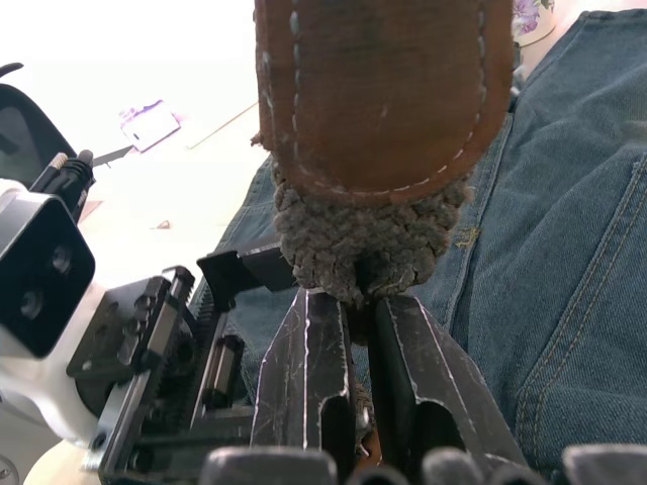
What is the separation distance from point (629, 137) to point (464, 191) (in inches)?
10.42

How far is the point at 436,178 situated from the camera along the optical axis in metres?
0.064

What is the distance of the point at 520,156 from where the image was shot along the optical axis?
0.278 metres

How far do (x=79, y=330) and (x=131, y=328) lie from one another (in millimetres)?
22

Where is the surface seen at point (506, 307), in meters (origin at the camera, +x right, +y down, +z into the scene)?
(0.092, 0.033, 0.200)

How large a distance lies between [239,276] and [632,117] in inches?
11.12

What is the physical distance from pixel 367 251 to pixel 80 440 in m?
0.125

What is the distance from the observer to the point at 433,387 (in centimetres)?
6.0

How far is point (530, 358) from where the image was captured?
0.595 feet

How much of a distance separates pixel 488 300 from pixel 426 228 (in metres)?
0.154

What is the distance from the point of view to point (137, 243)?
47.8 cm

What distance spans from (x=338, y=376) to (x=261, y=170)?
0.411 meters

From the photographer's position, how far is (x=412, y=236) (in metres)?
0.072

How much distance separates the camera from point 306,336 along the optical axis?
0.067 m

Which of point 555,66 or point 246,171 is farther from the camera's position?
point 246,171

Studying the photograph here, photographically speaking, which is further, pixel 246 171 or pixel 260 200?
pixel 246 171

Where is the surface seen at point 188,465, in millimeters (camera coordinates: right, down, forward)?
(-40, 66, 116)

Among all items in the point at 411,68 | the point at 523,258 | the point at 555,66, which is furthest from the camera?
the point at 555,66

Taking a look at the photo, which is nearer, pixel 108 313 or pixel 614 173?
pixel 108 313

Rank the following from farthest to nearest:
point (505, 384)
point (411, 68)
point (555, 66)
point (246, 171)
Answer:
point (246, 171)
point (555, 66)
point (505, 384)
point (411, 68)

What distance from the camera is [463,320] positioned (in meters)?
0.208

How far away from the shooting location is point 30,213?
0.366 ft

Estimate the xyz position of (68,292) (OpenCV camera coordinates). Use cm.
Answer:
(-8.2, 1.6, 12.6)
